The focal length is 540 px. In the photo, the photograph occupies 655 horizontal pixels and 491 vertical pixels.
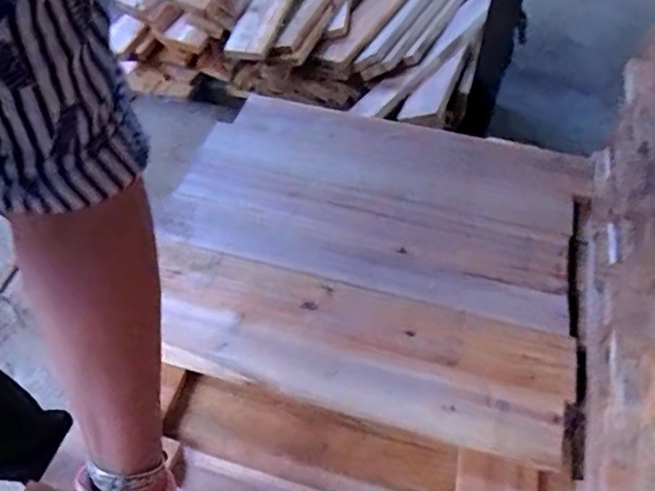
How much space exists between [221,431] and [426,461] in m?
0.213

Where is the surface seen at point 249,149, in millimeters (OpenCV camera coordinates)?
(-116, -141, 800)

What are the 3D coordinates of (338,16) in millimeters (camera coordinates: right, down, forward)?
(23, -464, 1099)

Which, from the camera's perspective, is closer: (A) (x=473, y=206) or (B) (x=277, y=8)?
(A) (x=473, y=206)

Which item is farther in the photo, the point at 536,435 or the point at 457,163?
the point at 457,163

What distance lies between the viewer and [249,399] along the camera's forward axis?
58.9 cm

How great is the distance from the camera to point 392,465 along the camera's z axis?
1.809 ft

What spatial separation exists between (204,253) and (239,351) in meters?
0.145

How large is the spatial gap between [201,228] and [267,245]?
0.088 meters

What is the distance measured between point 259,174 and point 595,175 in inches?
18.80

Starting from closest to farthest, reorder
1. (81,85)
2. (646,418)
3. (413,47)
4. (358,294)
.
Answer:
(81,85)
(646,418)
(358,294)
(413,47)

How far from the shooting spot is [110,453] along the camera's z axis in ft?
1.229

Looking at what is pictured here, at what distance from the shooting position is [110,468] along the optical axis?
0.372 metres

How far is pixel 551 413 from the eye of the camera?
54.9 cm

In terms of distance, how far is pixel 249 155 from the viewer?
2.604 ft

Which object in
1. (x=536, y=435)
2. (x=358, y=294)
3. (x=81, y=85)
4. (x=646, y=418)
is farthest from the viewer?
(x=358, y=294)

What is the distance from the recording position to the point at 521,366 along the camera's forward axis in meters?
0.584

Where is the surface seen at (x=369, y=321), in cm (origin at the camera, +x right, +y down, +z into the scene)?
(4.8, 8.8, 62.6)

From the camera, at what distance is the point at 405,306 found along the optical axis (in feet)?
2.098

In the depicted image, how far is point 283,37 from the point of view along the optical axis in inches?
40.74

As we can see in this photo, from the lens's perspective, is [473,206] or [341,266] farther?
[473,206]

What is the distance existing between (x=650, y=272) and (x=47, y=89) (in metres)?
0.518

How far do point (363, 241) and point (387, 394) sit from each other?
0.686 ft
